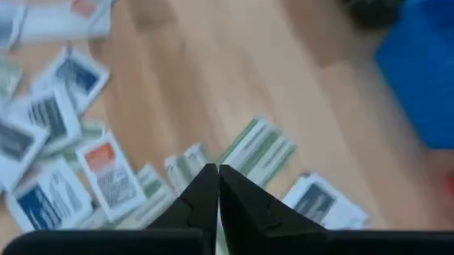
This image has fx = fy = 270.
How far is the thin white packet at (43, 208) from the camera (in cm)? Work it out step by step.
True span ≈ 5.3 cm
Opposite edges: (20, 227), (79, 180)
Apparent span = √((79 − 20)² + (227 − 180)²) = 75 px
Distance = focal length × true span / apparent span = 270 × 5.3 / 75 = 19.1 cm
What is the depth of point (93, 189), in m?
0.200
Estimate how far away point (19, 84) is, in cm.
21.9
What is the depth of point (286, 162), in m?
0.206
